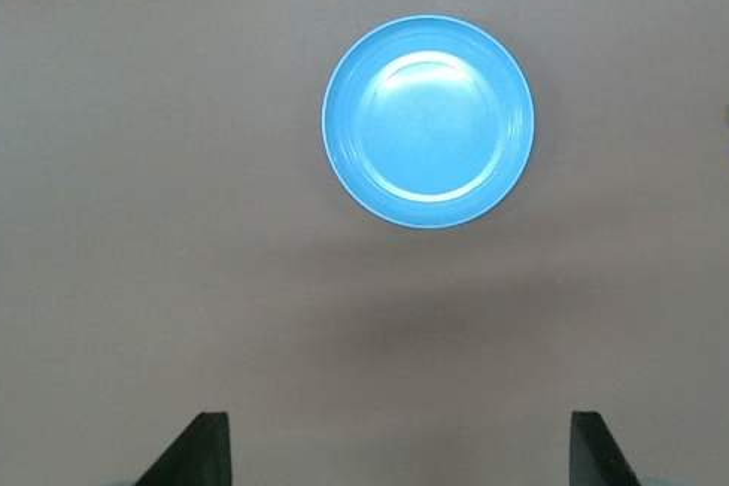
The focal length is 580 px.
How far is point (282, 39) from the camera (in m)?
0.547
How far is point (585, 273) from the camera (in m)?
0.587
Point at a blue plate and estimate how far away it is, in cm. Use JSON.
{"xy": [430, 124], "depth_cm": 55.5}
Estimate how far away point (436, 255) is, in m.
0.584
